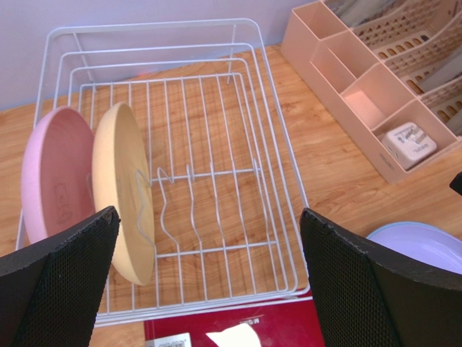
Should a planner that only sees the left half of the picture be able to grasp the shallow plate near (x=418, y=240)?
1: yes
2: no
2
After mirroring the image left-to-right, is the white plug near (x=407, y=142) on the left or right side?
1: left
2: right
1
